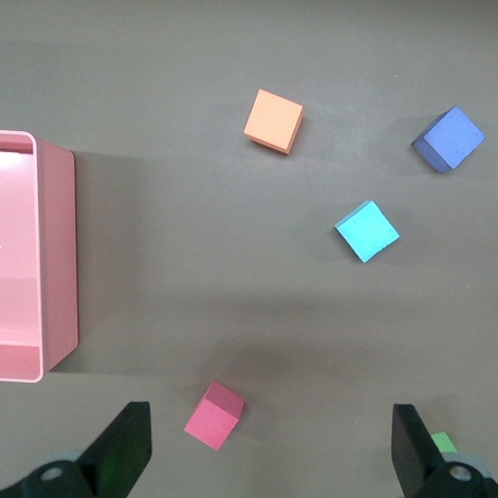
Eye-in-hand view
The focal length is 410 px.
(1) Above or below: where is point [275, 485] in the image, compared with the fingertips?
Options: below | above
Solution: below
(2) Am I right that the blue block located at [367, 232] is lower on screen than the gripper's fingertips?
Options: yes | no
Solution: no
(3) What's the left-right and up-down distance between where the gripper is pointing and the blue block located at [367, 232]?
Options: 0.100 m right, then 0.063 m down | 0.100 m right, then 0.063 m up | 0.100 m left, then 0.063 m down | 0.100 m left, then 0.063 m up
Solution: 0.100 m right, then 0.063 m up
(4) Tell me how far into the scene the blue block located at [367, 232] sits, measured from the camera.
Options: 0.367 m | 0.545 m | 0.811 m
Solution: 0.545 m
